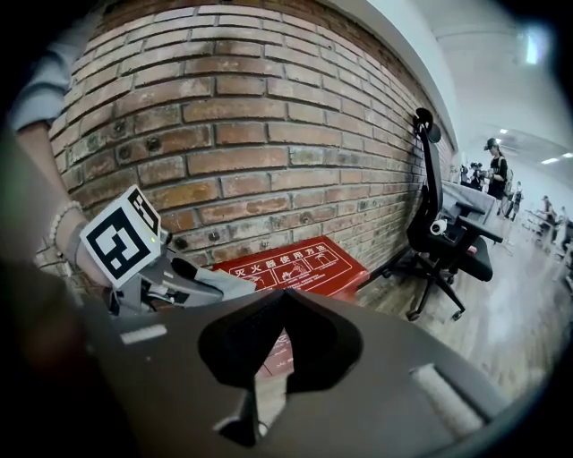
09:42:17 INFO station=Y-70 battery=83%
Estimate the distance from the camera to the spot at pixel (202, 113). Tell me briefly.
Roughly 21.3 centimeters.
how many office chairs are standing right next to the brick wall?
there's one office chair next to the brick wall.
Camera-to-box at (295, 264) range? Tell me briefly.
33.6 centimeters.
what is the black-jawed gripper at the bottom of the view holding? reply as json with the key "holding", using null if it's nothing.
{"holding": null}
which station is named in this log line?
the station in the log line is Y-70.
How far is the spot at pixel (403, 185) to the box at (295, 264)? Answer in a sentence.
They're about 81.5 centimeters apart.
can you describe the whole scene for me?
a gripper's wide-angle camera looks toward a brick wall, with a red box with white chinese writing in front of it. on the left, someone's hand is by another gripper device with a black and white marker cube on it. to the right there's a black office chair and a bright room with people in the background.
